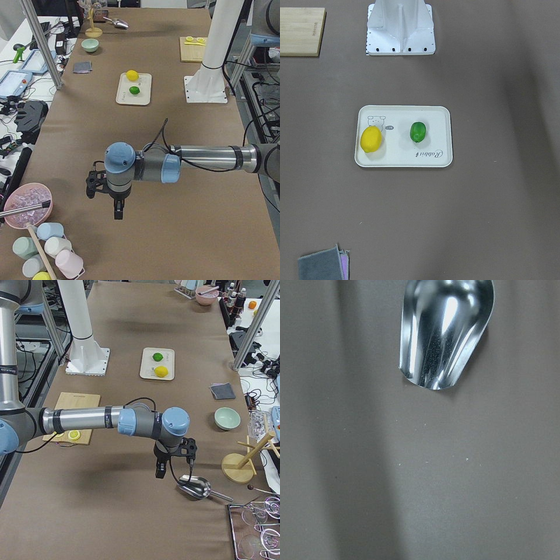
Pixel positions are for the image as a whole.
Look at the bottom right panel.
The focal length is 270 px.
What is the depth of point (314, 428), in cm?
33.9
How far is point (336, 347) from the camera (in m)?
0.33
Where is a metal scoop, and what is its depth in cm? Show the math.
Pixel: (444, 333)
Edge pixels: (400, 333), (481, 335)
Span in the image = √((481 - 400)² + (335 - 333)²) = 81 px
Real span ≈ 9.0 cm
Depth = focal length × real span / span in the image = 270 × 9.0 / 81 = 30.0 cm
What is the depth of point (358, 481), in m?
0.34
